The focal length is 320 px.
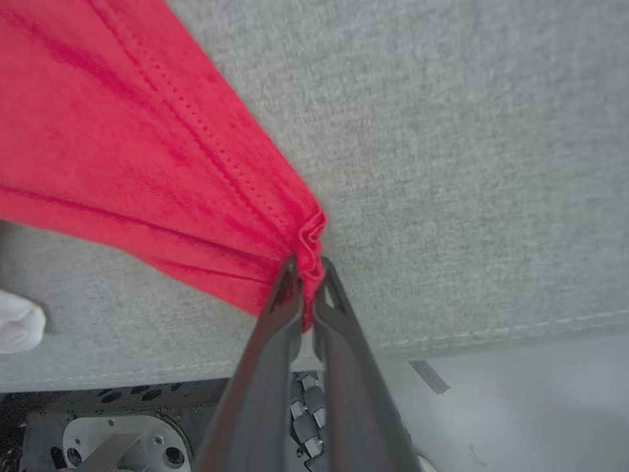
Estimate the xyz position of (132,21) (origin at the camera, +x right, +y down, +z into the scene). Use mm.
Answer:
(-49, -58, 81)

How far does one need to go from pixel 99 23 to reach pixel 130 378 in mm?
126

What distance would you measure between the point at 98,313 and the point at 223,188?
0.074 metres

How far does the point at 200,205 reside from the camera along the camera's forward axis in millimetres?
96

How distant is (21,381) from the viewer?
5.17 inches

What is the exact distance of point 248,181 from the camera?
94 mm

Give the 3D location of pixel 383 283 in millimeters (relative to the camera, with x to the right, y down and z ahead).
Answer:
(22, 16, 106)

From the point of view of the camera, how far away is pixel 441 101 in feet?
0.293

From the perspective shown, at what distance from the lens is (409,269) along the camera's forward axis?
104 millimetres

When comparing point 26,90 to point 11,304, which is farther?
point 11,304

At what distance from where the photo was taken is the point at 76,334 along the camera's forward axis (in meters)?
0.121

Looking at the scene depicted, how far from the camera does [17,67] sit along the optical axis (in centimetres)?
8.4

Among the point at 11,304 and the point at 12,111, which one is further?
the point at 11,304

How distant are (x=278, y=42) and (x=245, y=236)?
5.6 centimetres

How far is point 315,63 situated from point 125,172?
6.5cm

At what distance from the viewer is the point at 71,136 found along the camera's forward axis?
0.297 feet

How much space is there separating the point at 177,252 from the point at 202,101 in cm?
4.7

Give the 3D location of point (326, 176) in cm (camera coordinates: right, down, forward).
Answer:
(0.4, -1.8, 9.8)

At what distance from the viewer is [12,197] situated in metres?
0.096

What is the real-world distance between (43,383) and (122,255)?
82 millimetres
